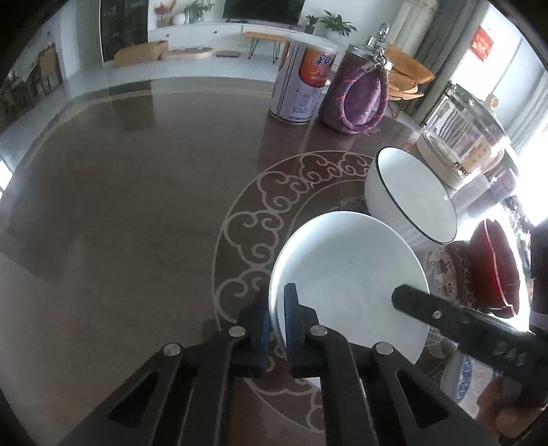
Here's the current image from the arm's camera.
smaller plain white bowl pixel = 349,281
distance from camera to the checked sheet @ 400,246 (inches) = Not in frame
